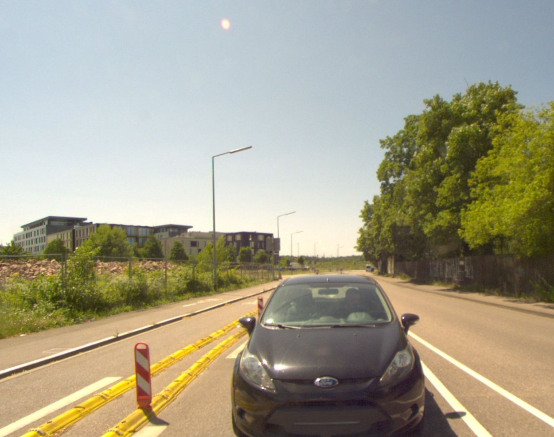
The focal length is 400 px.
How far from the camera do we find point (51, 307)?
498 inches

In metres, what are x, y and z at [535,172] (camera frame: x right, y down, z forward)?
(9.27, -1.69, 13.45)

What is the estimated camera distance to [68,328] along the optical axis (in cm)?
1162

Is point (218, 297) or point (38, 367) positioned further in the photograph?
point (218, 297)

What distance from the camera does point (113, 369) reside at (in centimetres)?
722

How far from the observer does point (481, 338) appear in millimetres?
8518

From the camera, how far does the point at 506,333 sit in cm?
917

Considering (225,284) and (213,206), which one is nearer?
(213,206)

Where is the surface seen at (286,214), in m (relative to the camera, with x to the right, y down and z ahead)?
(1.81, -0.40, 53.96)

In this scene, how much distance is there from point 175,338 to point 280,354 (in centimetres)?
757

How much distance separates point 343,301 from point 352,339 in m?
0.59

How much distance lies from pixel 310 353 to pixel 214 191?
22708 mm

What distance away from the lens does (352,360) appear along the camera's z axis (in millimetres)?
3139

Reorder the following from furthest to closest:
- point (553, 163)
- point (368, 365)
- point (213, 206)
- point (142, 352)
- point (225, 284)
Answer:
point (225, 284) → point (213, 206) → point (553, 163) → point (142, 352) → point (368, 365)

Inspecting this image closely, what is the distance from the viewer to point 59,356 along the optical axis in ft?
27.2

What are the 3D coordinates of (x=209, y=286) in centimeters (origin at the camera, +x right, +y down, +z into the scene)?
(-388, 424, 2526)

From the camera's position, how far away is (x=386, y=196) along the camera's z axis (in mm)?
35878

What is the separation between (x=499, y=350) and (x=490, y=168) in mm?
13991

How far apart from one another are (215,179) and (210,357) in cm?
1906

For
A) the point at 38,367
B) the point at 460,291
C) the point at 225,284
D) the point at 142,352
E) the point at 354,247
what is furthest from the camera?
the point at 354,247

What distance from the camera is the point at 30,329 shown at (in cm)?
1056

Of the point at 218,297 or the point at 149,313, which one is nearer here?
the point at 149,313

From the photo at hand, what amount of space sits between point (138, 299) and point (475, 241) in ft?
50.1
